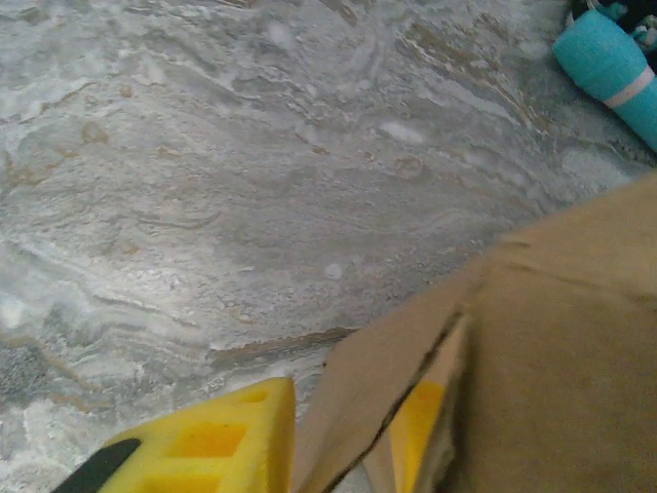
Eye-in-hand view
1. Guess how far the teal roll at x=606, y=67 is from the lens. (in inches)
approx. 12.0 in
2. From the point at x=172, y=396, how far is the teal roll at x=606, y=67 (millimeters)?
approx. 379 mm
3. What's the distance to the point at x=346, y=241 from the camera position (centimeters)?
approx. 26.2 cm
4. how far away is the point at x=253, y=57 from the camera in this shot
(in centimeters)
approx. 27.5 cm
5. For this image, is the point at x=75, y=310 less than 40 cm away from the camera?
yes
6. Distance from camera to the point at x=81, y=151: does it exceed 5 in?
yes
